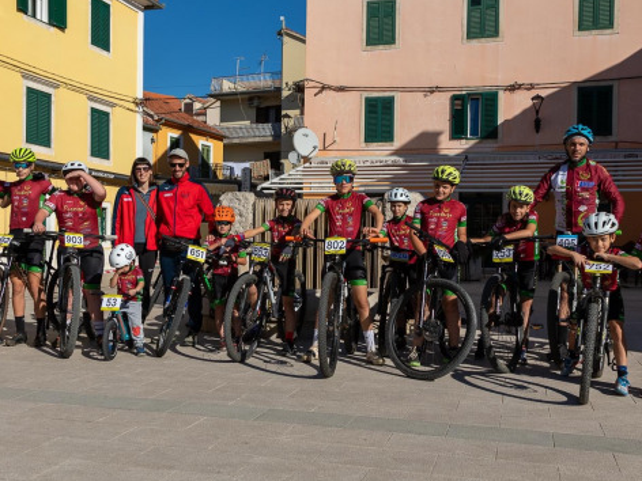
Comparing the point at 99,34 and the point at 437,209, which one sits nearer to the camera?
the point at 437,209

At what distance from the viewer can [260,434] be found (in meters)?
4.80

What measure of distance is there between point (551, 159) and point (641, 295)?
788cm

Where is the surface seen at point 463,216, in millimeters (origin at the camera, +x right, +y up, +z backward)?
(1245, 212, -7308)

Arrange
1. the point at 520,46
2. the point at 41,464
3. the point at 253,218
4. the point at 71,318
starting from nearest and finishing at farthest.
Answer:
the point at 41,464 → the point at 71,318 → the point at 253,218 → the point at 520,46

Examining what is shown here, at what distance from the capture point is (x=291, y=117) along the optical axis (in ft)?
116

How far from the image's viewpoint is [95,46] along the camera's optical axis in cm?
2453

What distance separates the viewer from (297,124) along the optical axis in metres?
32.7

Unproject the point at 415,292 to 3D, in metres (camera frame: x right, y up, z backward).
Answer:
(0.78, -0.43, -6.87)

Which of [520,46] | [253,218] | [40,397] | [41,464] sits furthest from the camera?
[520,46]

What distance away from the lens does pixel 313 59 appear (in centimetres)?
2604

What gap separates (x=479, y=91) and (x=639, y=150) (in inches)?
188

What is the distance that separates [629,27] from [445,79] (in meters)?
5.23

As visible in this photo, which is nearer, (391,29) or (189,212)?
(189,212)

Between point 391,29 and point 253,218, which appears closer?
point 253,218

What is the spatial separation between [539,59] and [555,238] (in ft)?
62.1

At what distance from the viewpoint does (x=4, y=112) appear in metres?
20.6

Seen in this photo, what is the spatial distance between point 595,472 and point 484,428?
961 millimetres

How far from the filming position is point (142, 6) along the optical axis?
1066 inches

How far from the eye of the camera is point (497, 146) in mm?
24918

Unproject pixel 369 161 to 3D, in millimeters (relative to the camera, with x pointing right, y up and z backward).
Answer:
(1481, 2472, -25436)

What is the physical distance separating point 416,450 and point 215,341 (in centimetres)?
435

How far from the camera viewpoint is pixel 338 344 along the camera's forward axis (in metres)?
6.65
